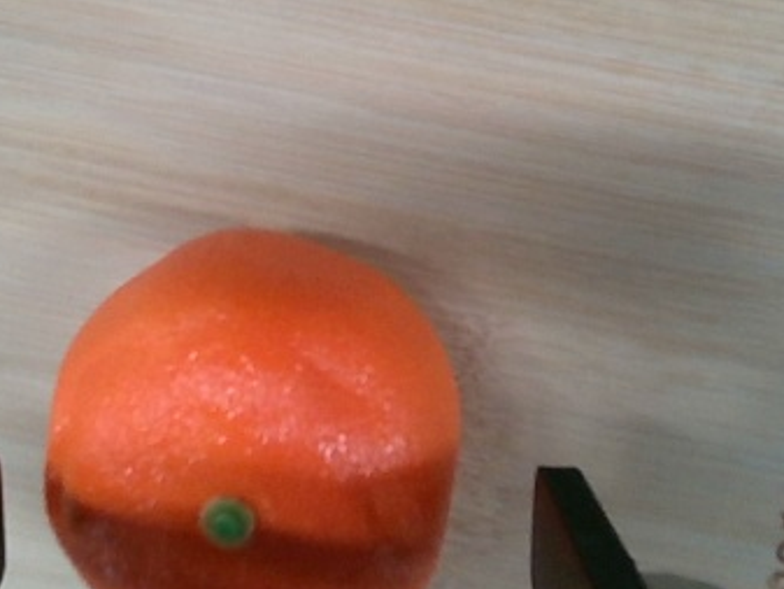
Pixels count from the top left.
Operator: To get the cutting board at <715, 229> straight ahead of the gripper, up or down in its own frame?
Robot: Go up.
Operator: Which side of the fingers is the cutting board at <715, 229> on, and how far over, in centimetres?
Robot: Looks like 8.7 centimetres right.
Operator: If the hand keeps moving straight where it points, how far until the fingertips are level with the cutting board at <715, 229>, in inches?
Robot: Close to 0.7 inches.
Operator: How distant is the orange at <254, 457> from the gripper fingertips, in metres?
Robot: roughly 0.033 metres
